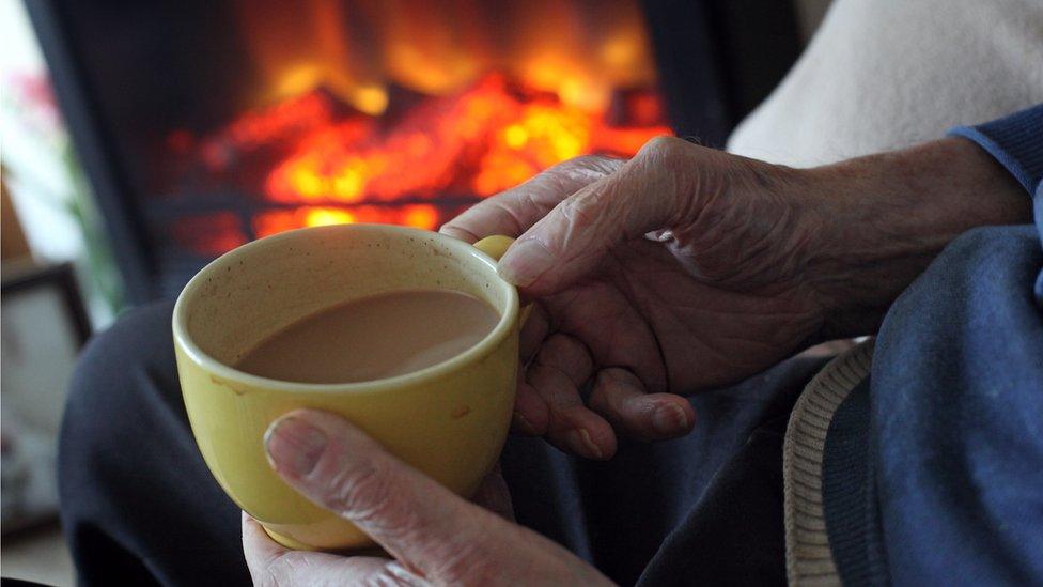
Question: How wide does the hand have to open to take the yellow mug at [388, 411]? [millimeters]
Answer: 98 mm

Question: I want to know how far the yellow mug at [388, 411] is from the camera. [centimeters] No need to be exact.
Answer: 43 cm

